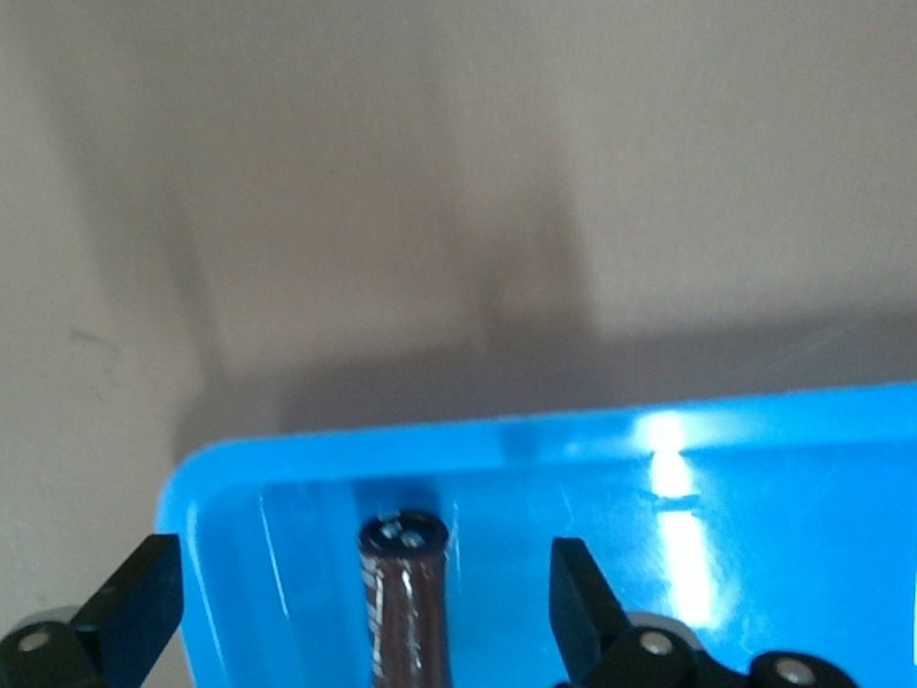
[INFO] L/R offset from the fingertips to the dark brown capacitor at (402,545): 0.9 centimeters to the right
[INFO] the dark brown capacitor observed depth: 19.7 centimeters
